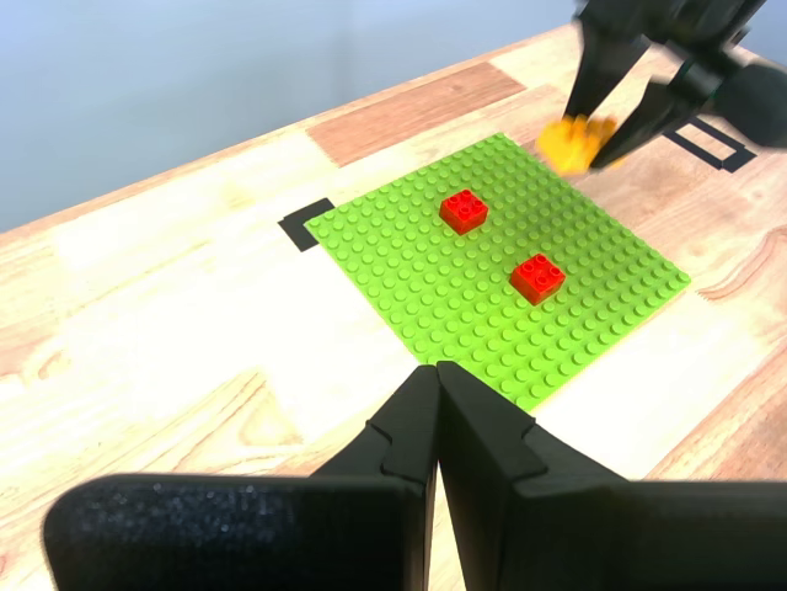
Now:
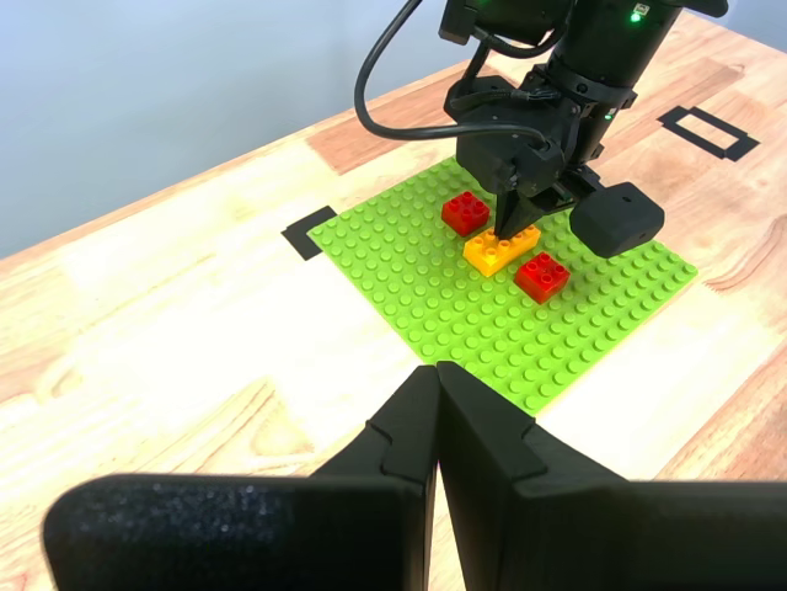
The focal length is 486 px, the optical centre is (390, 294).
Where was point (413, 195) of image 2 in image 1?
[412, 191]
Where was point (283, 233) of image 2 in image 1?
[279, 223]
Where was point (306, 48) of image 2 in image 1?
[309, 39]
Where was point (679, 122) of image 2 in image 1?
[679, 131]
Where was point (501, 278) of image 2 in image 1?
[496, 278]
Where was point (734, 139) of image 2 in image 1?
[732, 151]
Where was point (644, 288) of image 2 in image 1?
[638, 294]
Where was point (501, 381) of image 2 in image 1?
[492, 380]
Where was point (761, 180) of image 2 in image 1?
[757, 192]
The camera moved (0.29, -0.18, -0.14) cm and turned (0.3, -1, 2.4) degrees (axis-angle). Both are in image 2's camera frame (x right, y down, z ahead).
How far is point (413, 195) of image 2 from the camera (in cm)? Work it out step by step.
Match in image 1: (412, 191)
Lens distortion: small
Without the rotation = (412, 191) rotated by (-0.3, 1, -2.4) degrees = (416, 193)
Shift in x = 416 − 413 = 3 px, too small to triangulate
Depth ≈ 48.6 cm
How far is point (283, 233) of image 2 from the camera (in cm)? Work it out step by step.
Match in image 1: (279, 223)
Lens distortion: small
Without the rotation = (279, 223) rotated by (-0.3, 1, -2.4) degrees = (285, 230)
Shift in y = 230 − 233 = -3 px, too small to triangulate
Depth ≈ 45.4 cm
